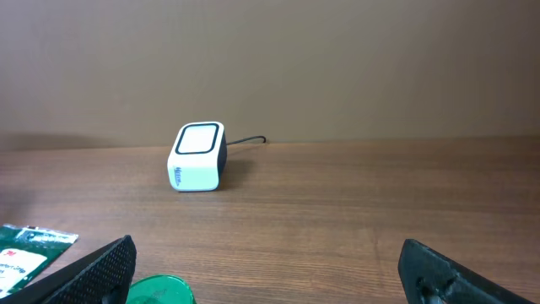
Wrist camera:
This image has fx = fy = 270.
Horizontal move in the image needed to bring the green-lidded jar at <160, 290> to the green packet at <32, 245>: left.
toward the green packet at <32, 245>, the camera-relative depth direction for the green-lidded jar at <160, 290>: farther
